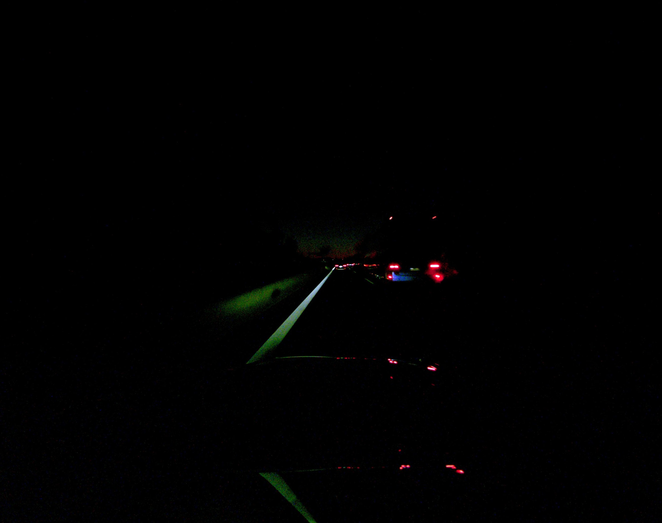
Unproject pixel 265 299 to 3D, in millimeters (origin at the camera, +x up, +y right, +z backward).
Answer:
(-1326, -2390, -8395)

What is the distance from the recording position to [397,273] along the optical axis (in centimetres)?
1186

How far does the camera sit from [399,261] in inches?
468

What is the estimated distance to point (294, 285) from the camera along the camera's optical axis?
537 inches

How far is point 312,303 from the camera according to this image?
29.5 feet

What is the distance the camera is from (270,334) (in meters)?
5.10

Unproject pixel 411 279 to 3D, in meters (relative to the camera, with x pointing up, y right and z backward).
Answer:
(-0.93, 3.63, -11.88)

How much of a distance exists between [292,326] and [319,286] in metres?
9.50

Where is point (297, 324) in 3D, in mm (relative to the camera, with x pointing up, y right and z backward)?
(-1529, -917, -5934)

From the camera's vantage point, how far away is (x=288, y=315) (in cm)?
693

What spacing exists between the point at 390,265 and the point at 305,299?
547 cm

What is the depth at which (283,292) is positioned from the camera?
36.2ft

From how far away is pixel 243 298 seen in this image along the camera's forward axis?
673cm

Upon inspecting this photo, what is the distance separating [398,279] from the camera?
11.9 m
